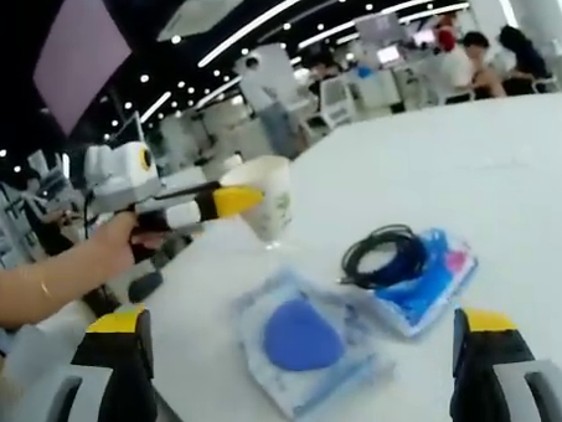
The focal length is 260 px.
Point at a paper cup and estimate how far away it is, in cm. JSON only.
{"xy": [264, 173], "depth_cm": 28.5}
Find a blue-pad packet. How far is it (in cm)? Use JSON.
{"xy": [307, 396], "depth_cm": 18.3}
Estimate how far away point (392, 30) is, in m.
2.681
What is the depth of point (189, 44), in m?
3.647
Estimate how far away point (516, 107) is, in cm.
61.6
